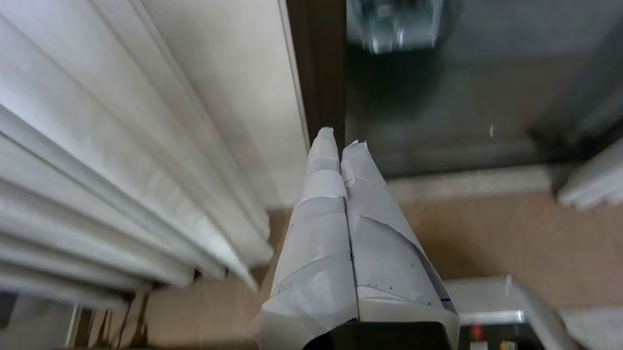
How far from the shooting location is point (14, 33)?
0.309 meters

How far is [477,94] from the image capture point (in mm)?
936

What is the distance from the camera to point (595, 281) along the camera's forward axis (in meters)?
1.062

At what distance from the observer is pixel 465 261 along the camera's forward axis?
45.57 inches

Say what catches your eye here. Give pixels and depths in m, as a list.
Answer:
- curtains (112, 196): 0.612 m
- wooden floor (493, 236): 1.175 m

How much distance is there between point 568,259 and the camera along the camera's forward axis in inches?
43.54

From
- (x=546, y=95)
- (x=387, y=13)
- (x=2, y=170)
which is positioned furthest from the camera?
(x=546, y=95)

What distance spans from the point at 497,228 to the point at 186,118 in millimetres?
1113

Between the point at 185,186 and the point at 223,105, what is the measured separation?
19.0 centimetres

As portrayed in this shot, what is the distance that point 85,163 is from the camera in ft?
1.379

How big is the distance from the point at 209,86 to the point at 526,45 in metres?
0.734

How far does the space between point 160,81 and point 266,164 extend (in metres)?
0.451

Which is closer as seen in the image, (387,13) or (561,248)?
(387,13)

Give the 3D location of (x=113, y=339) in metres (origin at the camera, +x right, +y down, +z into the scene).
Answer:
(-0.639, 0.532, 1.050)

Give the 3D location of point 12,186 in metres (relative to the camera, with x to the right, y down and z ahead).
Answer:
(-0.492, 0.019, 0.539)

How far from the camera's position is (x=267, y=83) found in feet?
2.124

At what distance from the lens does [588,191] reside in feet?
3.768

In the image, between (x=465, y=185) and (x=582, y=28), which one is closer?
(x=582, y=28)
